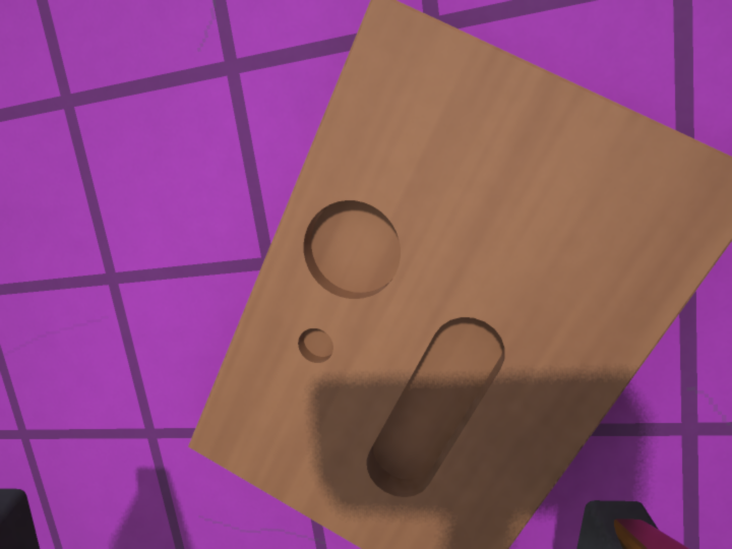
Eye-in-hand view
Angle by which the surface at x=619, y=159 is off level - 0 deg
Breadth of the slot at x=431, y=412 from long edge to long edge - 0.6 inches
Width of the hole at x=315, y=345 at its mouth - 0.3 inches
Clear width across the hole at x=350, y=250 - 0.8 inches
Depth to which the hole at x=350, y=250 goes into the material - 0.2 inches
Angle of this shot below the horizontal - 70 deg
